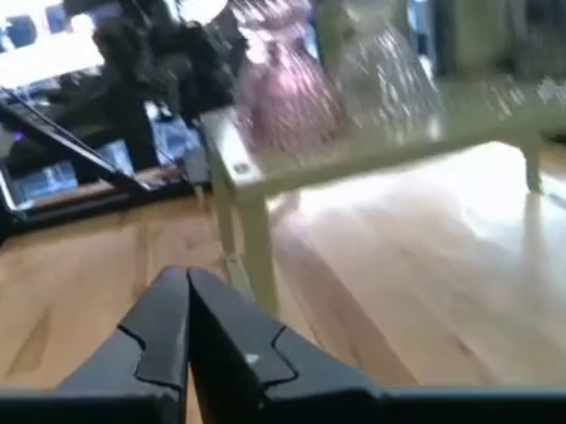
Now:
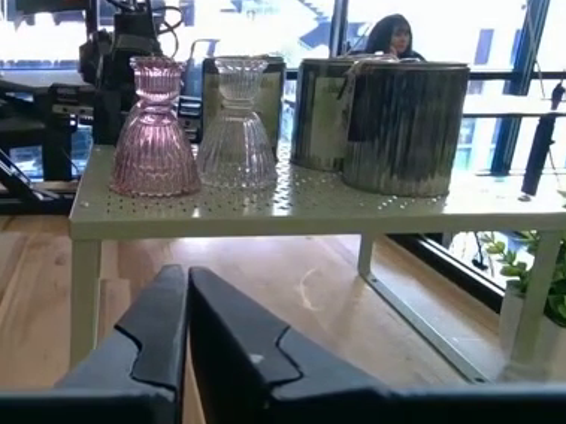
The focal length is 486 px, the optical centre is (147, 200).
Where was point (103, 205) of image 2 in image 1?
[256, 166]
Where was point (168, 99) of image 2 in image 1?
[298, 35]
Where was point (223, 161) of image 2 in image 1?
[369, 91]
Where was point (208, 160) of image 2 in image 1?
[351, 93]
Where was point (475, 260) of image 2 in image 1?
out of view
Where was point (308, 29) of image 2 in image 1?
out of view
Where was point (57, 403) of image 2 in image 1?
on the gripper
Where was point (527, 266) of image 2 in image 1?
out of view
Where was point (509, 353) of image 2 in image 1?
out of view
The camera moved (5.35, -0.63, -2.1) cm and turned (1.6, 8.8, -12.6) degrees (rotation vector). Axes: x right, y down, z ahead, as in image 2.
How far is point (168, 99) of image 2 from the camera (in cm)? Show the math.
In image 1: (298, 35)
Lens distortion: small
Without the rotation = (298, 35) rotated by (-1.6, -8.8, 12.6) degrees = (248, 83)
Shift in x = 248 - 168 = 80 px
Pixels from centre = 248 - 147 = 101 px
Depth = (focal length * move right - pixels from centre * move ahead) / shift = (486 * 5.35 - 101 * (-2.1)) / 80 = (2600.1 - (-212.1)) / 80 = 2812.2 / 80 = 35.2 cm
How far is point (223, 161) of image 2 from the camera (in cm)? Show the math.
In image 1: (369, 91)
Lens distortion: small
Without the rotation = (369, 91) rotated by (-1.6, -8.8, 12.6) degrees = (299, 151)
Shift in x = 299 - 223 = 76 px
Pixels from centre = 299 - 147 = 152 px
Depth = (focal length * move right - pixels from centre * move ahead) / shift = (486 * 5.35 - 152 * (-2.1)) / 76 = (2600.1 - (-319.2)) / 76 = 2919.3 / 76 = 38.4 cm
